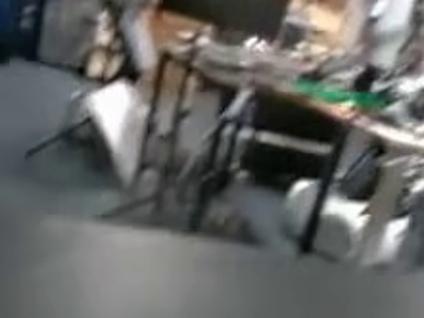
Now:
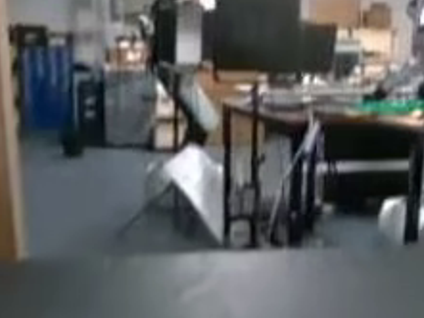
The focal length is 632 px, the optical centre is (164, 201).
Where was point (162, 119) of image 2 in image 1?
[99, 47]
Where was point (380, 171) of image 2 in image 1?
[299, 150]
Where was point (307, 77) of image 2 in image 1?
[252, 40]
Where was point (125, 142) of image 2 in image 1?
[57, 61]
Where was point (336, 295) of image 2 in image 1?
[204, 303]
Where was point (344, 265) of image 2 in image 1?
[224, 265]
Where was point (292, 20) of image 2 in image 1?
out of view
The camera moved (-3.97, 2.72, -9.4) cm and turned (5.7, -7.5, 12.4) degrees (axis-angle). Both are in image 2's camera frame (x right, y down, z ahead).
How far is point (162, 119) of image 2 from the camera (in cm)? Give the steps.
In image 1: (99, 47)
Lens distortion: small
Without the rotation = (99, 47) rotated by (-5.7, 7.5, -12.4) degrees = (158, 121)
Parallax in x = 158 - 162 = -4 px, too small to triangulate
Estimated depth ≈ 594.8 cm
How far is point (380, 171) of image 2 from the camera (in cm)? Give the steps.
In image 1: (299, 150)
Lens distortion: small
Without the rotation = (299, 150) rotated by (-5.7, 7.5, -12.4) degrees = (379, 174)
Parallax in y = 174 - 171 = 3 px, too small to triangulate
Estimated depth ≈ 401.9 cm
